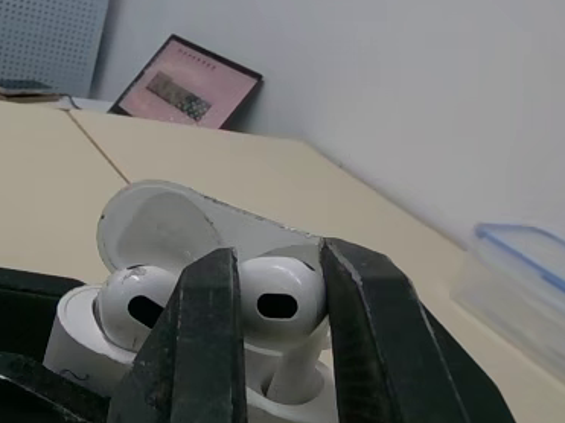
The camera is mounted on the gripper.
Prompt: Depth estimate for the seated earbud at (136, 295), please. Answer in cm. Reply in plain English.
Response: Relative to the camera, the seated earbud at (136, 295) sits at a depth of 10.2 cm.

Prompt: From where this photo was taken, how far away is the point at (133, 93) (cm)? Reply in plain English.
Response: The depth of the point at (133, 93) is 112.8 cm.

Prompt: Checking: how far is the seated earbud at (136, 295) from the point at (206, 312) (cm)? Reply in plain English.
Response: Taking depth into account, the seated earbud at (136, 295) and the point at (206, 312) are 3.2 cm apart.

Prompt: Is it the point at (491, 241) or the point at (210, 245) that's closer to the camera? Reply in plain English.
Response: Between the point at (491, 241) and the point at (210, 245), the one that comes first in depth is the point at (210, 245).

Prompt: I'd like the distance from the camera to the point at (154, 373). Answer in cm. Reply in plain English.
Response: In camera coordinates, the point at (154, 373) has a depth of 6.9 cm.

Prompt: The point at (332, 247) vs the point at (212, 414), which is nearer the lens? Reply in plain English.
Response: Comparing how far the point at (332, 247) and the point at (212, 414) are from the camera, the nearer is the point at (212, 414).

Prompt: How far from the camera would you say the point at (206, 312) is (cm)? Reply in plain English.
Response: The depth of the point at (206, 312) is 7.4 cm.

